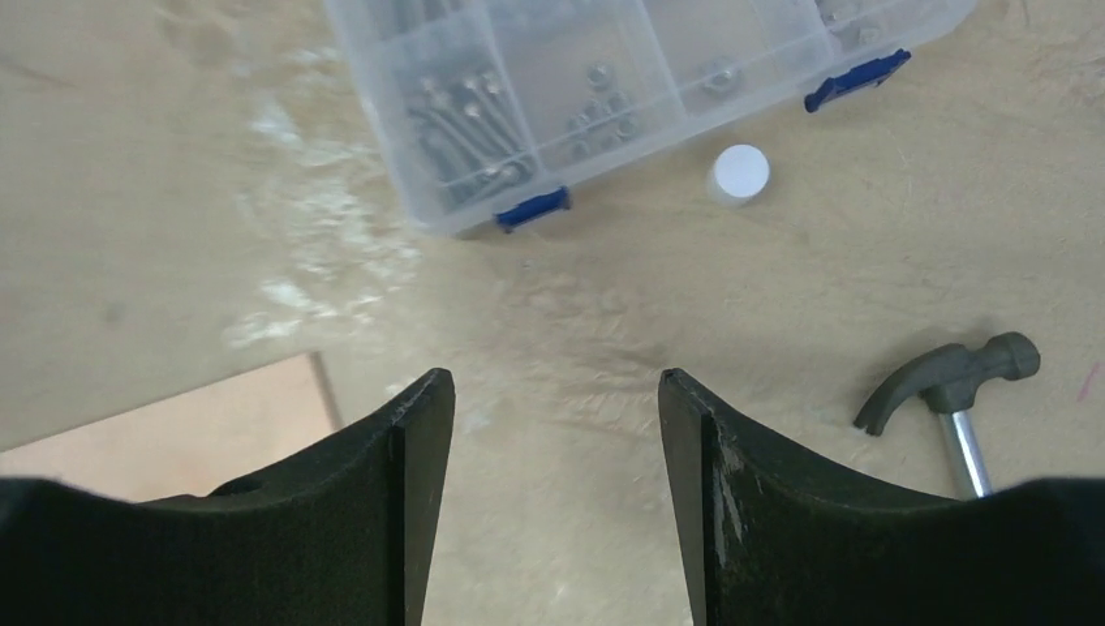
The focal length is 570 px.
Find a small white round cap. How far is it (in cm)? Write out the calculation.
Pixel: (739, 172)
Edges: (718, 199), (759, 150)
Size in the image = √((759 − 718)² + (199 − 150)²) = 64 px
Real size ≈ 2.2 cm
Distance = focal length × real size ÷ size in the image = 570 × 2.2 ÷ 64 = 19.6 cm
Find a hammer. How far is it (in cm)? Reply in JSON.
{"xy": [958, 385], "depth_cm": 20.5}
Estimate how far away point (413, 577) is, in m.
0.107
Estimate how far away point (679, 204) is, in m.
0.227
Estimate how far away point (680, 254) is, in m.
0.227
